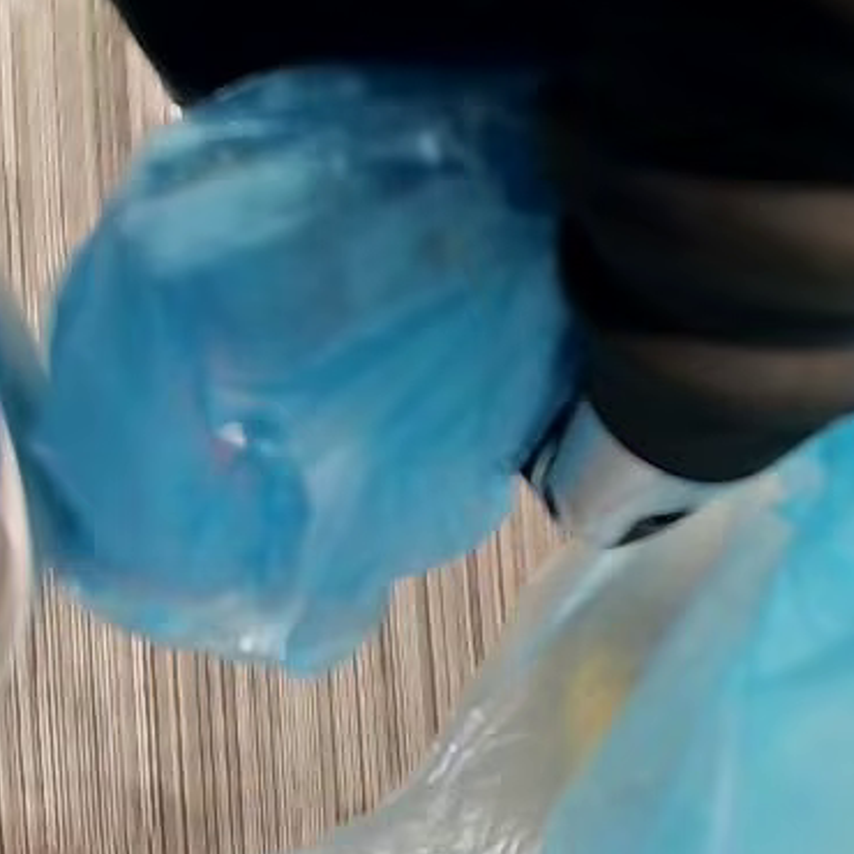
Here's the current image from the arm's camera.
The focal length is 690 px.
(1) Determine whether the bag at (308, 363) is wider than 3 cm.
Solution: yes
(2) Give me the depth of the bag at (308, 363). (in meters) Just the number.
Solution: 0.075
